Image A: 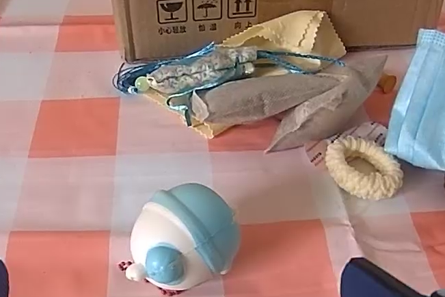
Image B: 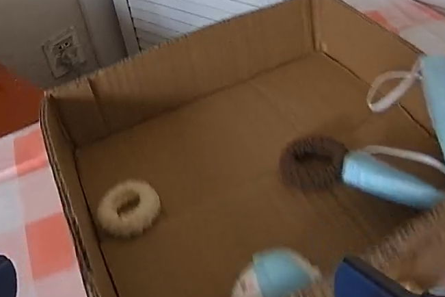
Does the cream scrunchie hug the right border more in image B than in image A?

No.

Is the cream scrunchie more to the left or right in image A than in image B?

Right.

